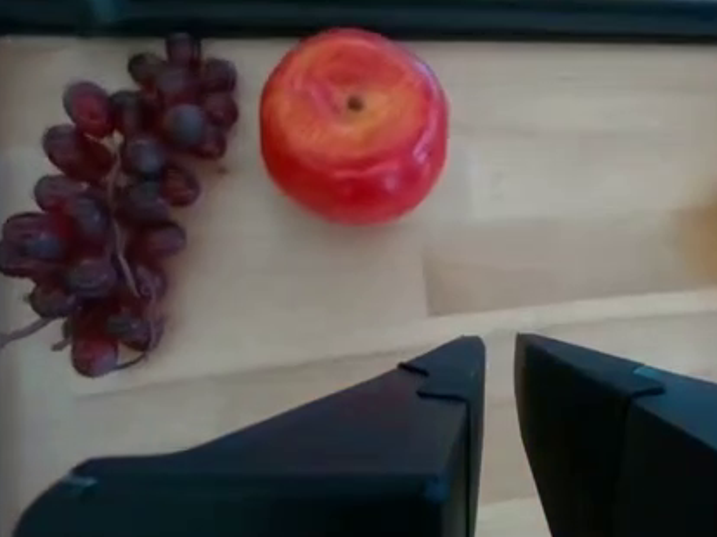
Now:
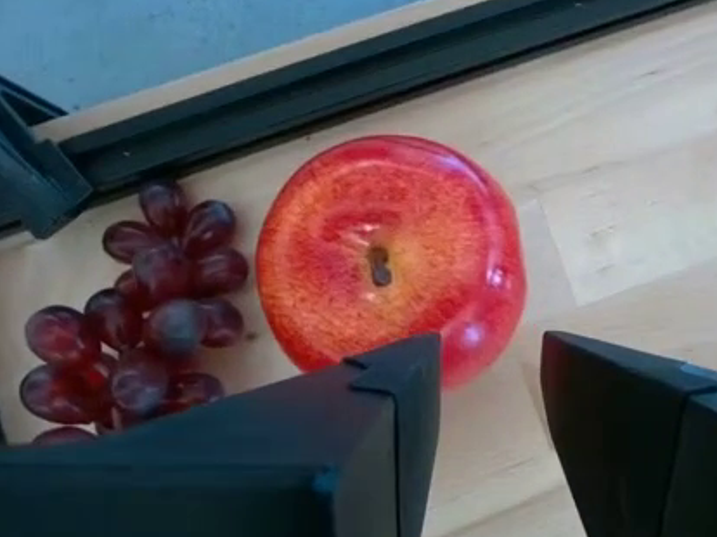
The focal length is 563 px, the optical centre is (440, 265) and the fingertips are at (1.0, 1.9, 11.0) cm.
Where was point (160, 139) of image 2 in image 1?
[199, 2]
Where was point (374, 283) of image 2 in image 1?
[343, 120]
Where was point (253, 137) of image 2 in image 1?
[269, 23]
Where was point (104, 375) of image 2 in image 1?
[118, 142]
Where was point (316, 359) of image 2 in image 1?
[290, 157]
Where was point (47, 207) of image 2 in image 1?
[104, 14]
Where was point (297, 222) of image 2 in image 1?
[303, 64]
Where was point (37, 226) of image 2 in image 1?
[85, 28]
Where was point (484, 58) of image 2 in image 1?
[455, 25]
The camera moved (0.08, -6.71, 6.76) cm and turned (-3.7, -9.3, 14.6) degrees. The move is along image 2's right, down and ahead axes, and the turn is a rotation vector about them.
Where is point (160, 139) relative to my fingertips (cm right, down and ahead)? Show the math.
Match in image 1: (199, 2)
Lens distortion: small
Without the rotation = (199, 2) rotated by (3.7, 9.3, -14.6) degrees = (235, 31)
Parallax in y = 31 − 139 = -108 px
Pixels from centre = 31 − 265 = -234 px
Depth = (focal length × move down − pixels from centre × move ahead) / parallax = (563 × (-6.71) − (-234) × 6.76) / (-108) = (-3777.73 − (-1581.84)) / (-108) = -2195.89 / (-108) = 20.3 cm
Right of the camera ≈ -10.2 cm
Down from the camera ≈ -4.6 cm
Offset = (right, down, depth) − fingertips = (-10.2, -4.6, 20.3) − (1.0, 1.9, 11.0) = (-11.2, -6.5, 9.3) cm
If I closed now, would that point be between the fingertips? no
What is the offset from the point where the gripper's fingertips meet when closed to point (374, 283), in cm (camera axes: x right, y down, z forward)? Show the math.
Match in image 1: (343, 120)
Lens distortion: small
Without the rotation = (343, 120) rotated by (3.7, 9.3, -14.6) degrees = (396, 102)
Parallax in y = 102 − 283 = -181 px
Pixels from centre = 102 − 265 = -163 px
Depth = (focal length × move down − pixels from centre × move ahead) / parallax = (563 × (-6.71) − (-163) × 6.76) / (-181) = (-3777.73 − (-1101.88)) / (-181) = -2675.85 / (-181) = 14.8 cm
Right of the camera = (x − centre x) × depth / focal length = (374 − 440) × 14.8 / 563 = -1.7 cm
Down from the camera = (y − centre y) × depth / focal length = (283 − 265) × 14.8 / 563 = 0.5 cm
Offset = (right, down, depth) − fingertips = (-1.7, 0.5, 14.8) − (1.0, 1.9, 11.0) = (-2.7, -1.4, 3.8) cm
If I closed now, would that point be between the fingertips? no
